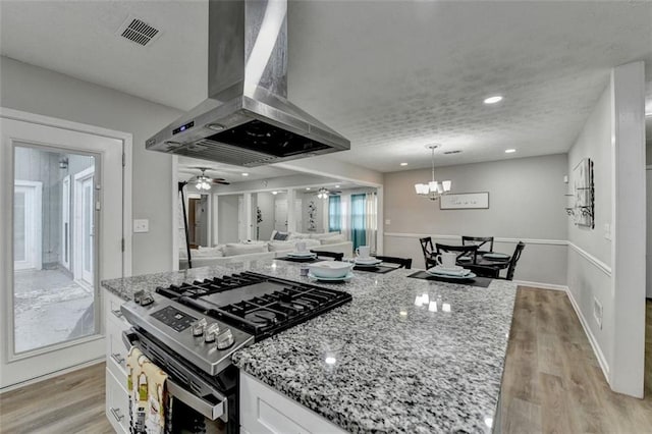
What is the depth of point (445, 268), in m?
1.724
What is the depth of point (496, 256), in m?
3.853
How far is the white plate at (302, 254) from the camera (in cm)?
246.5
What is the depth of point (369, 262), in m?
2.055
